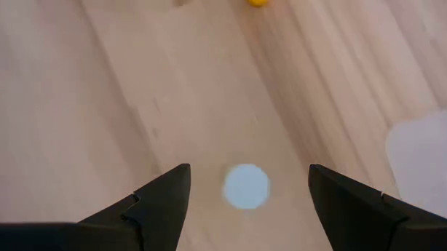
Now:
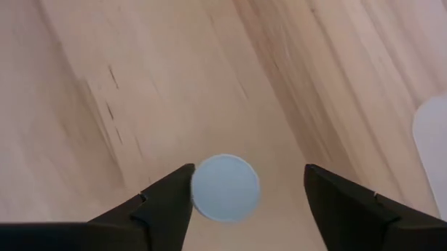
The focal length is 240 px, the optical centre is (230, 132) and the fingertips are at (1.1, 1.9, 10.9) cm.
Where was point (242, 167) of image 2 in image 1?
[257, 173]
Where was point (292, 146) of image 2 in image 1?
[292, 157]
